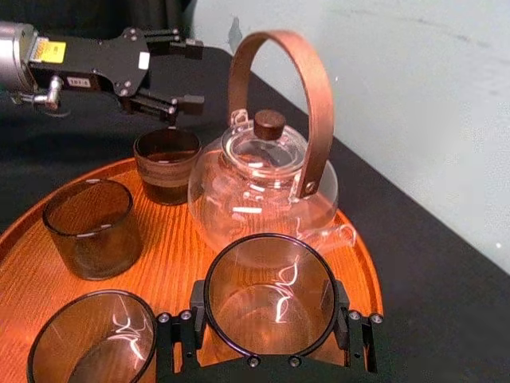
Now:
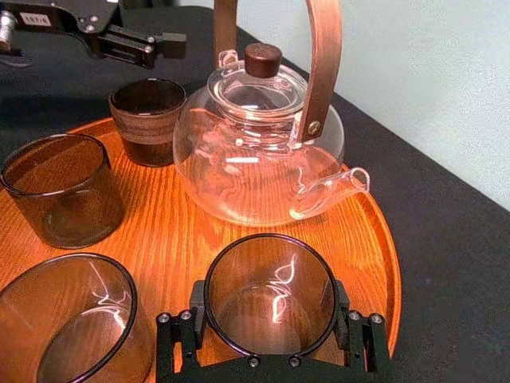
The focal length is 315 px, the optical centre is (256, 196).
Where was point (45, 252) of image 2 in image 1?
[72, 282]
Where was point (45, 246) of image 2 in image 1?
[72, 277]
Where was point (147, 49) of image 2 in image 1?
[171, 110]
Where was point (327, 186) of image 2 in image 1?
[321, 236]
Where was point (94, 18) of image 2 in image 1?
[128, 83]
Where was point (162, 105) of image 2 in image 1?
[180, 153]
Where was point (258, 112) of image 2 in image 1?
[263, 170]
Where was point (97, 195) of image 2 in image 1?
[120, 233]
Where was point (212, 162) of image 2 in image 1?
[221, 209]
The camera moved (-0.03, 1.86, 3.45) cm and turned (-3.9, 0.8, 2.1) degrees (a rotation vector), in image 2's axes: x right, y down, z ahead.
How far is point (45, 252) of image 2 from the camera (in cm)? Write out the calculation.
Match in image 1: (72, 282)
Lens distortion: small
Without the rotation = (72, 282) rotated by (3.9, -0.8, -2.1) degrees = (72, 267)
Disparity in x = 72 - 45 = 27 px
Pixels from centre = 72 - 256 = -184 px
Depth = (focal length × move right - pixels from centre × move ahead) / disparity = (315 × (-0.03) - (-184) × 3.45) / 27 = (-9.45 - (-634.8)) / 27 = 625.35 / 27 = 23.2 cm
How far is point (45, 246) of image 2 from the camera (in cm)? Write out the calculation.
Match in image 1: (72, 277)
Lens distortion: small
Without the rotation = (72, 277) rotated by (3.9, -0.8, -2.1) degrees = (72, 262)
Disparity in x = 72 - 45 = 27 px
Pixels from centre = 72 - 256 = -184 px
Depth = (focal length × move right - pixels from centre × move ahead) / disparity = (315 × (-0.03) - (-184) × 3.45) / 27 = (-9.45 - (-634.8)) / 27 = 625.35 / 27 = 23.2 cm
